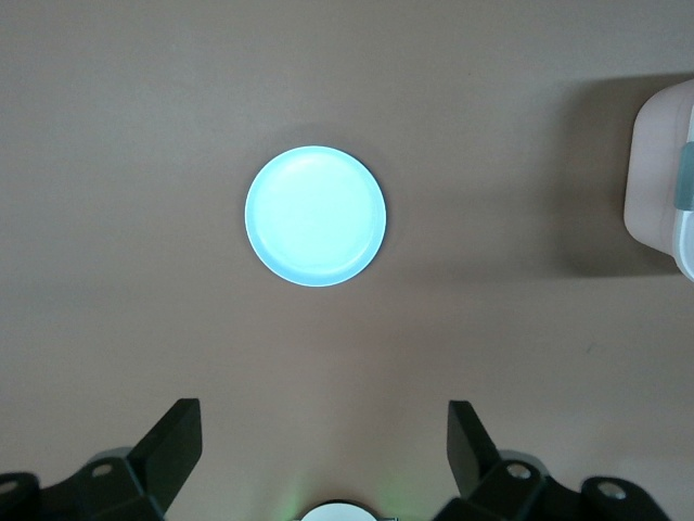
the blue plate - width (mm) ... 185
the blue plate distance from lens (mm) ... 562
